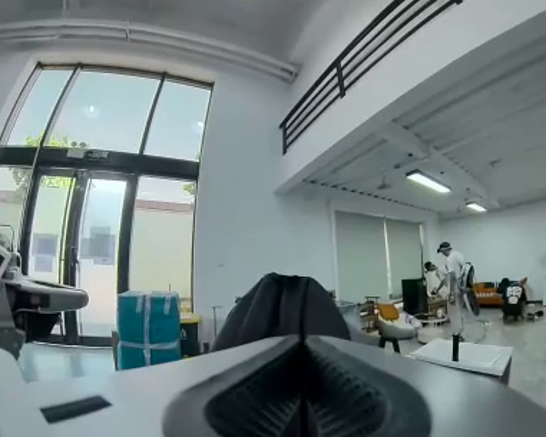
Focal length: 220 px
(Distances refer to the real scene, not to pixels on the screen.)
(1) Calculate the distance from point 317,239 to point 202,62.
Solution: roughly 11.6 ft
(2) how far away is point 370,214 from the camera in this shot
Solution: roughly 12.9 ft
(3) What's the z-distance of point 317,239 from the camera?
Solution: roughly 11.3 ft
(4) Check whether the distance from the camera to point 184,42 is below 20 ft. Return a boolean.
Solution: true
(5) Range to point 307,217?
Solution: roughly 11.3 ft
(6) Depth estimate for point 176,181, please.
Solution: roughly 10.0 ft
